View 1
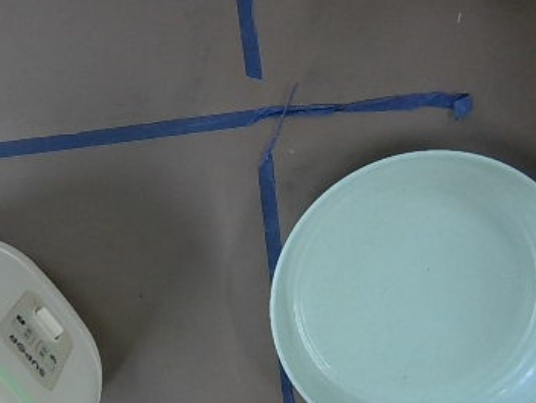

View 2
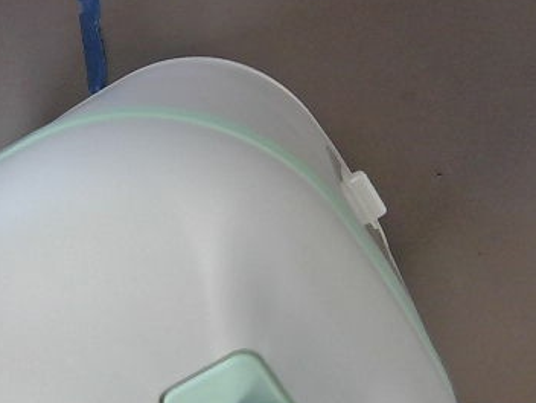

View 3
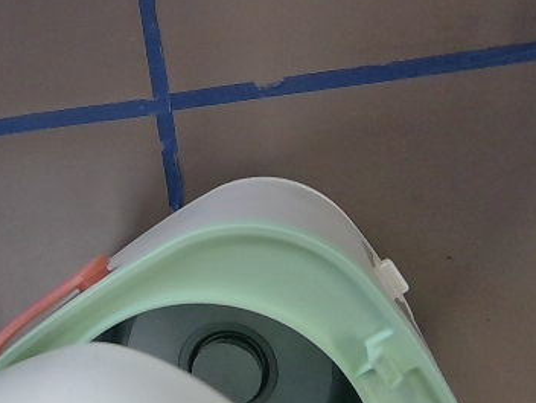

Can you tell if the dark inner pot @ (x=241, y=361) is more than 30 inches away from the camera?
no

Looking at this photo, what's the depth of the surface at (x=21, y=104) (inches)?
16.0 inches

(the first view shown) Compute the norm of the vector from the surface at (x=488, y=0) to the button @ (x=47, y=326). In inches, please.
12.6 inches

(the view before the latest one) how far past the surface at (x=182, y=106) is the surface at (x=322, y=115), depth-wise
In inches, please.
5.6 inches

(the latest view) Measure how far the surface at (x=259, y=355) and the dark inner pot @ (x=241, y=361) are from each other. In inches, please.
0.4 inches

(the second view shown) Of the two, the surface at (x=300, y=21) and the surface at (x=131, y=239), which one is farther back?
the surface at (x=300, y=21)

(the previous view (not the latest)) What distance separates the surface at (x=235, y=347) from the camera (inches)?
5.8 inches

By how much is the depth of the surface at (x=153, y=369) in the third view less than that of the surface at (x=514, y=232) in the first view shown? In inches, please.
9.7 inches

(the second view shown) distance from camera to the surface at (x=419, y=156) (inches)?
12.5 inches

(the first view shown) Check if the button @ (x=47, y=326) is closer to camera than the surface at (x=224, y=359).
yes

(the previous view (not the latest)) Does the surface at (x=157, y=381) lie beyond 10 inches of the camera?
no

